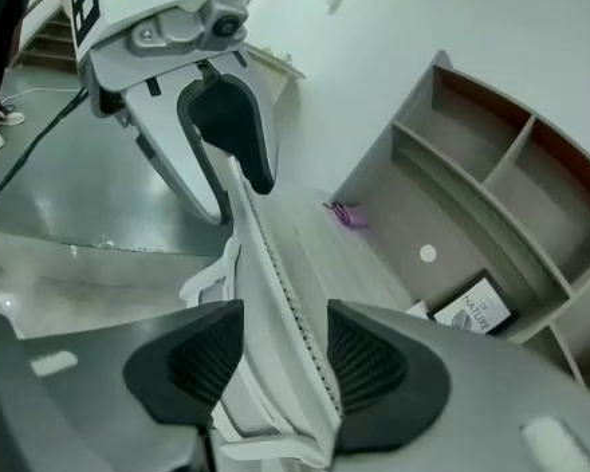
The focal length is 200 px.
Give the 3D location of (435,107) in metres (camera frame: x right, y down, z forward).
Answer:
(0.455, -0.384, 0.495)

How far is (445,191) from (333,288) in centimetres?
43.2

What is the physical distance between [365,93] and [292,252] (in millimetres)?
741

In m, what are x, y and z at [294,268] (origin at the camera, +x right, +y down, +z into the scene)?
(-0.001, 0.066, 0.408)

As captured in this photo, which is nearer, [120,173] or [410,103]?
[410,103]

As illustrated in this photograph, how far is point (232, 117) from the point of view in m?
0.134

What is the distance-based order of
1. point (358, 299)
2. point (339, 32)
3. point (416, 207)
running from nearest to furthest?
1. point (358, 299)
2. point (416, 207)
3. point (339, 32)

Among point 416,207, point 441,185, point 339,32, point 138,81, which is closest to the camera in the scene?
point 138,81

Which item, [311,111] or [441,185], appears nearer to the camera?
[441,185]

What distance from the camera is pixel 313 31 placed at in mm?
928

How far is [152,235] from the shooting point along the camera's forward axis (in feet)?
2.357

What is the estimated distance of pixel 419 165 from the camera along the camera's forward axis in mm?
563

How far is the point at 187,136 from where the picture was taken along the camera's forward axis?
0.300 ft

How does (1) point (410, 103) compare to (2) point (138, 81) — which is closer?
(2) point (138, 81)

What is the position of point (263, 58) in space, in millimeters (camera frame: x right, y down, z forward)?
(-115, -683, 597)

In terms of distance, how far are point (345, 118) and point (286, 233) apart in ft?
2.127

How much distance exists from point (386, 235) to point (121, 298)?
3.541ft

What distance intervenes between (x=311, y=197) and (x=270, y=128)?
53.0 cm

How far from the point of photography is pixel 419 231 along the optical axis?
0.582 meters

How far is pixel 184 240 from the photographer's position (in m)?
0.795

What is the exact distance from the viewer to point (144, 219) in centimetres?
73.5

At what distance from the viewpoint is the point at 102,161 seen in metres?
0.740

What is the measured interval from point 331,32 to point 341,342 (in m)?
1.407
